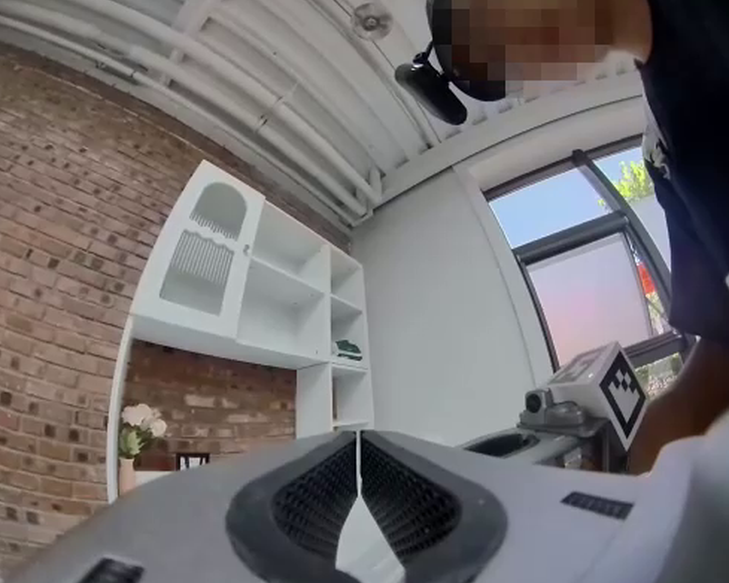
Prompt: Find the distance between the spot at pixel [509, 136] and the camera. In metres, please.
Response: 1.50 metres

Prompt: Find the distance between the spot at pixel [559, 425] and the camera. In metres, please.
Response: 0.13 metres

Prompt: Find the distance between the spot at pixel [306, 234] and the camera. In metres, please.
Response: 1.18 metres

